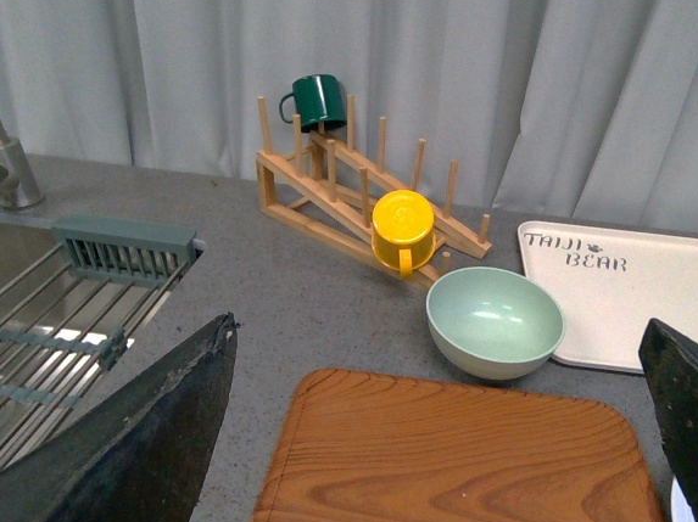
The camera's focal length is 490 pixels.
Relative to where the hand is now, is the wooden board seen at [380, 450] left or right?
A: right
B: left
B
how far is the wooden board seen at [380, 450] in front of gripper along the direction its pointing
A: 90 mm
B: 45 mm
C: 180 mm
C
